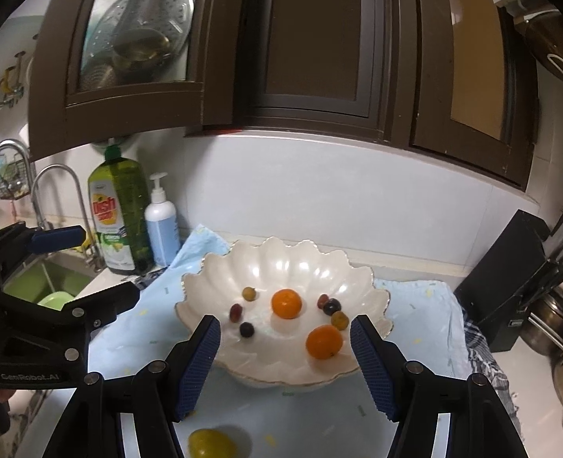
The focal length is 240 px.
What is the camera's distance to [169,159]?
1.360ft

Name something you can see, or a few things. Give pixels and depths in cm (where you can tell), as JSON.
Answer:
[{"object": "white scalloped bowl", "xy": [282, 257], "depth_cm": 42.4}, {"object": "black knife block", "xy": [514, 281]}, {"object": "yellow fruit", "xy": [210, 450], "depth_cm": 13.3}, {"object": "curved faucet", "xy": [83, 201]}]

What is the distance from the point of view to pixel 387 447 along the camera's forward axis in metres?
0.158

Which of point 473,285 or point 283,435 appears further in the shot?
point 473,285

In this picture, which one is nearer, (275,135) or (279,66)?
(275,135)

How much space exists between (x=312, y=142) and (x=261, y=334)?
300 mm

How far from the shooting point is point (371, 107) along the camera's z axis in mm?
452

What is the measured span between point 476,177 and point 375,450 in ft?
1.526

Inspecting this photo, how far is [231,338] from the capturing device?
0.293m

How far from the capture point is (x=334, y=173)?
1.268ft

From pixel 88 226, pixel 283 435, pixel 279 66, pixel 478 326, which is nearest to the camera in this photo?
pixel 283 435

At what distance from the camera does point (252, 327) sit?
30.4 centimetres

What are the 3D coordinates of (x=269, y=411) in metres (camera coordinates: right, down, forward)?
(-0.014, 0.195, 0.208)

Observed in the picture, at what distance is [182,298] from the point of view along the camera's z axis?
36.5 centimetres

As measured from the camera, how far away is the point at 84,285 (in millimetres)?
391

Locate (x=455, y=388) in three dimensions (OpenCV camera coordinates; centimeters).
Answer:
(6.2, 5.4, 5.5)

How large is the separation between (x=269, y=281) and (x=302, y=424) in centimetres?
24.6

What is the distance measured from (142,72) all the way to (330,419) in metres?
0.564
